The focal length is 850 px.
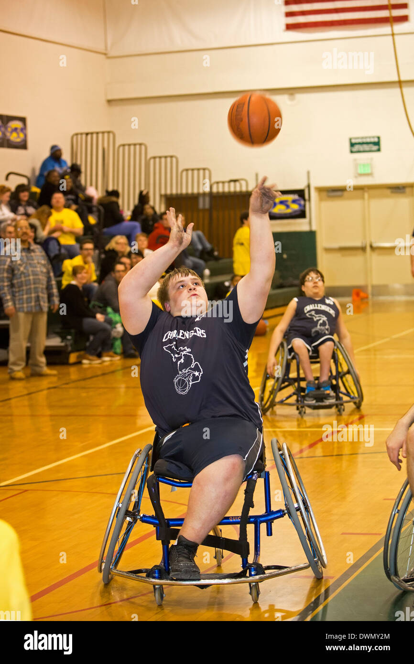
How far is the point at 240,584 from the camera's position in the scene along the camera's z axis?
3.25 m

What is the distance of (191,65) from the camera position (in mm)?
16656

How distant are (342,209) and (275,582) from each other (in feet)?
47.0

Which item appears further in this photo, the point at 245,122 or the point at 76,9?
the point at 76,9

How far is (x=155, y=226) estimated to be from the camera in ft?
41.7

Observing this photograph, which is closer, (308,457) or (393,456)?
(393,456)

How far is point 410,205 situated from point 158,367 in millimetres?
14229

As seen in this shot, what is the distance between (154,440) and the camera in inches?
129

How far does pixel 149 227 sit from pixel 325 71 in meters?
5.23

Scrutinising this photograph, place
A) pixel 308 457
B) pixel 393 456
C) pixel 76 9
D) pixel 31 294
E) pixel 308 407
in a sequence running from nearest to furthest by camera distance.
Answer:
pixel 393 456 < pixel 308 457 < pixel 308 407 < pixel 31 294 < pixel 76 9

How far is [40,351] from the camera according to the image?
9.14 meters

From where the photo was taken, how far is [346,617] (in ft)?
9.14

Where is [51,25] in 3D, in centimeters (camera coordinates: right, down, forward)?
(-275, -542, 1500)

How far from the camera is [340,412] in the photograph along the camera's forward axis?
21.3ft

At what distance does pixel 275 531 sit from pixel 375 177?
13475 mm

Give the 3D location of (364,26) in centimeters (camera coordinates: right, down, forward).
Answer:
(291, -563, 1562)

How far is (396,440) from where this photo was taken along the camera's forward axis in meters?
2.77

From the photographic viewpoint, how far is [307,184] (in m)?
16.7

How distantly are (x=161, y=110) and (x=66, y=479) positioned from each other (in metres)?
13.2

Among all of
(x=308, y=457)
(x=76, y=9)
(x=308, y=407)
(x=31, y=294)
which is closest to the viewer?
(x=308, y=457)

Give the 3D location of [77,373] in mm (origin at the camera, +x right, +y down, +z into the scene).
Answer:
(-1411, 456, 9258)

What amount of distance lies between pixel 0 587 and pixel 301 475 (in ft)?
12.5

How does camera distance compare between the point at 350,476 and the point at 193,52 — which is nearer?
the point at 350,476
